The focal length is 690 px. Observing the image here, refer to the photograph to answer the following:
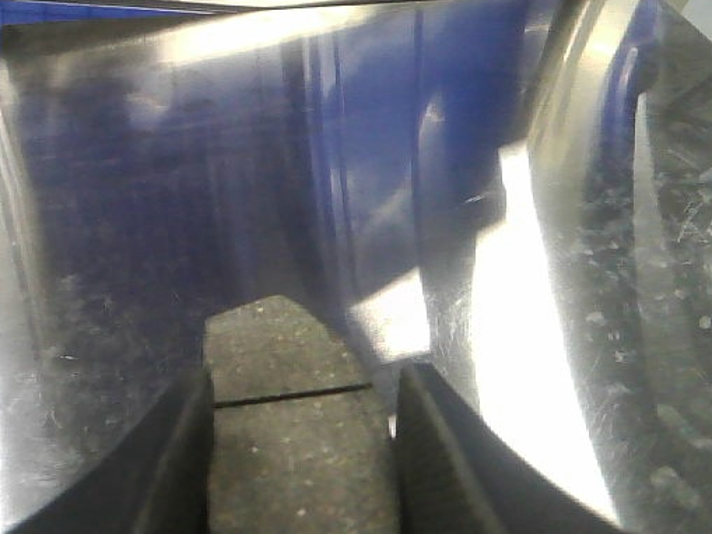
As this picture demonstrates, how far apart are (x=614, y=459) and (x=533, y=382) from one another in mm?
51

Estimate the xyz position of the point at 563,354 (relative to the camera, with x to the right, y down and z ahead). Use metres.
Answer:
(0.111, 0.047, 0.384)

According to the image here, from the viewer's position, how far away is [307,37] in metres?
0.560

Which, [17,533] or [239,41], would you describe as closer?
[17,533]

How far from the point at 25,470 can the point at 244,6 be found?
0.418m

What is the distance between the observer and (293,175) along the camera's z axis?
1.474 ft

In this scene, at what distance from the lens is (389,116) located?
508 millimetres

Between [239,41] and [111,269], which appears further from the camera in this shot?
[239,41]

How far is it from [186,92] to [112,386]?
9.70 inches

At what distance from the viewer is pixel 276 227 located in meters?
0.416

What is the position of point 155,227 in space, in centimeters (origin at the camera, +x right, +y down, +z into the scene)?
(-11.9, -2.4, 40.2)

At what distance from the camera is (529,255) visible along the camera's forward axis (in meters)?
0.431

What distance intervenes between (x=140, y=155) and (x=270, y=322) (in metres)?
0.323

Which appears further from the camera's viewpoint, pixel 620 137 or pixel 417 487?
pixel 620 137

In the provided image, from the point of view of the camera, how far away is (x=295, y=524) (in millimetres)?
97

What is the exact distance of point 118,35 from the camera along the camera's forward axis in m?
0.522

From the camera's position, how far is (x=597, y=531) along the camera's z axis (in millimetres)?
74

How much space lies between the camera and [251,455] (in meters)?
0.104

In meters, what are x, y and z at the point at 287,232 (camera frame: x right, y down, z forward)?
(-0.042, -0.021, 0.414)

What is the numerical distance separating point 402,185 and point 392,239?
0.053 metres

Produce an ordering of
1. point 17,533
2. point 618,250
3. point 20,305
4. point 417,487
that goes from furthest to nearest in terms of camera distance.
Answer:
point 618,250 > point 20,305 > point 417,487 > point 17,533

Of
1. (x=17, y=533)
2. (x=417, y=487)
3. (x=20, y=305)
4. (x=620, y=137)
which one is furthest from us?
(x=620, y=137)

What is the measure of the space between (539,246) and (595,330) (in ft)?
0.213
